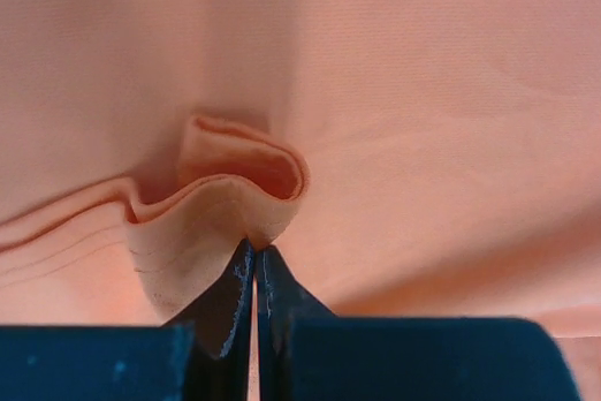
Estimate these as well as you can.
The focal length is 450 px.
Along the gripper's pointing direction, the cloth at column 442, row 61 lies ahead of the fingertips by 1.5 in.
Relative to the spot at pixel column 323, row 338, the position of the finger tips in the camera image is higher.
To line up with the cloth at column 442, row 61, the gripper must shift right.
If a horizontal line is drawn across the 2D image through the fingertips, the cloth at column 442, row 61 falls above it.
